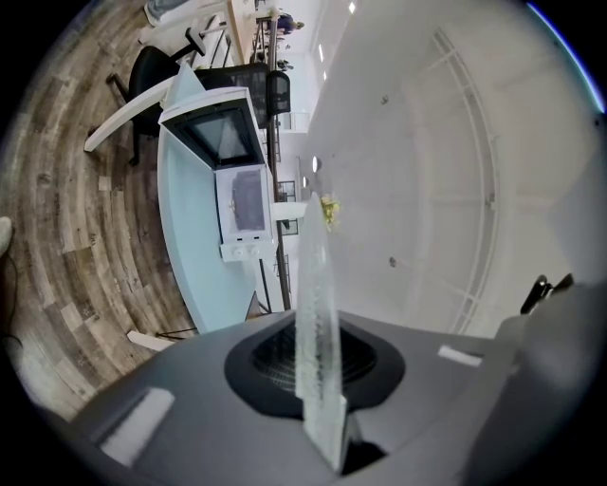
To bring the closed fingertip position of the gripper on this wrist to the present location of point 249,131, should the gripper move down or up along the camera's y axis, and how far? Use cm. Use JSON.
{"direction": "up", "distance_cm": 37.5}

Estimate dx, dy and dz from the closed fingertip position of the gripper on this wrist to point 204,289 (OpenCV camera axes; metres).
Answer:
(-0.375, 0.122, 0.321)

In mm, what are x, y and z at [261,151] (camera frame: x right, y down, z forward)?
(-170, -332, 467)

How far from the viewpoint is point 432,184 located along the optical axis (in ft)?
6.401

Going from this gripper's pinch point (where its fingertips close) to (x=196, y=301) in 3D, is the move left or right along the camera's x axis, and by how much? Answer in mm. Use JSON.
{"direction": "left", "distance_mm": 364}

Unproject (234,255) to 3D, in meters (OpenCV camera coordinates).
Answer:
(-0.320, 0.069, 0.588)

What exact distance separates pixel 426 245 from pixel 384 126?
2.710 m

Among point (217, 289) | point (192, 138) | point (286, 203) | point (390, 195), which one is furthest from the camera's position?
point (390, 195)

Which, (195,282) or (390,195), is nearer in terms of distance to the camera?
(195,282)

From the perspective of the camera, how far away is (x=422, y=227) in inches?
90.79

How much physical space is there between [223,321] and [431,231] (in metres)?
3.144

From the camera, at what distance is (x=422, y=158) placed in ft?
6.499

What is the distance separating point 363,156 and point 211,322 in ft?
14.293

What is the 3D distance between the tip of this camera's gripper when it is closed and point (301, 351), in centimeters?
3.9

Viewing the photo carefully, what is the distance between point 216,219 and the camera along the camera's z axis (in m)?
0.579

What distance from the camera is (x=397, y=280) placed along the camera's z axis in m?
2.989

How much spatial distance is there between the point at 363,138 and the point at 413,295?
399.4cm

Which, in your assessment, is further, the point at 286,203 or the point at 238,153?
the point at 286,203

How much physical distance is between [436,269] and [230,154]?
3.220 meters

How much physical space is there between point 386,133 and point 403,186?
1.288m

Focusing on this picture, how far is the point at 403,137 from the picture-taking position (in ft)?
7.140

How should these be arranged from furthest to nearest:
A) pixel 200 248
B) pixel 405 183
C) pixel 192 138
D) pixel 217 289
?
1. pixel 405 183
2. pixel 217 289
3. pixel 200 248
4. pixel 192 138

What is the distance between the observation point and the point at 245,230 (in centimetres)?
61.2

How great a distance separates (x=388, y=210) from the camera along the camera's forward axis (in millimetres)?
3126

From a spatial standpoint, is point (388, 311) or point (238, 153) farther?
point (388, 311)

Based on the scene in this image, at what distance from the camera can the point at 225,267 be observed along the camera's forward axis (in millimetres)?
631

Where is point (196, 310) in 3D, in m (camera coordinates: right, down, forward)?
(-0.360, 0.231, 0.368)
